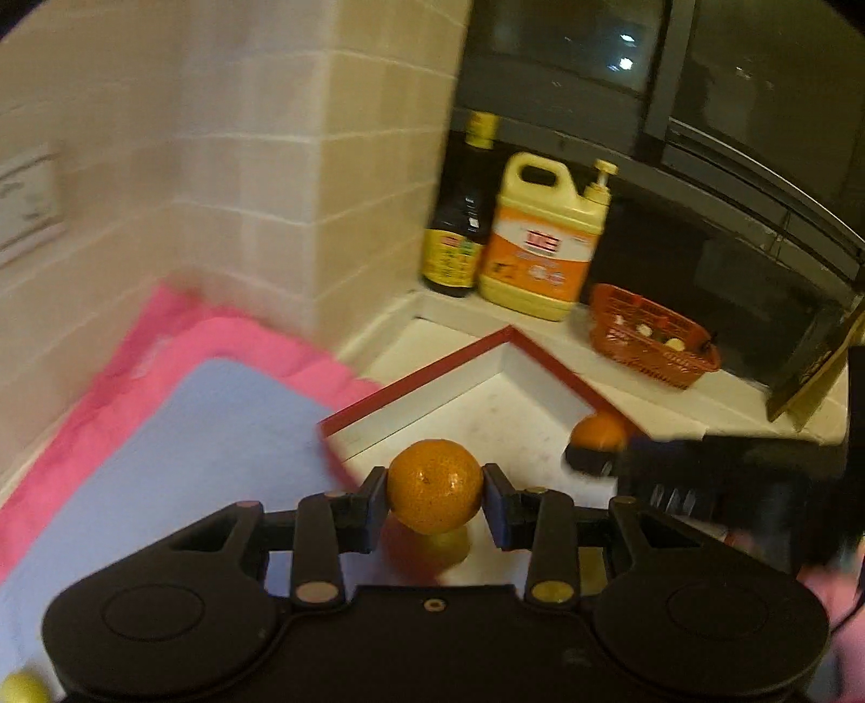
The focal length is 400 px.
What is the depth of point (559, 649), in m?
0.046
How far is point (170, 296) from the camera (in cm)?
37.6
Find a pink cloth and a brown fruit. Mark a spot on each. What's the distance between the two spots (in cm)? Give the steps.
Pink cloth: at (178, 333), depth: about 38.3 cm
Brown fruit: at (433, 479), depth: about 13.1 cm
Gap across the image: about 29.6 cm
Depth gap = 38.3 - 13.1 = 25.2 cm
Straight-line distance = sqrt(gap across the image^2 + depth gap^2) = sqrt(29.6^2 + 25.2^2) = 38.9 cm
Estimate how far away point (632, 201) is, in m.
0.478
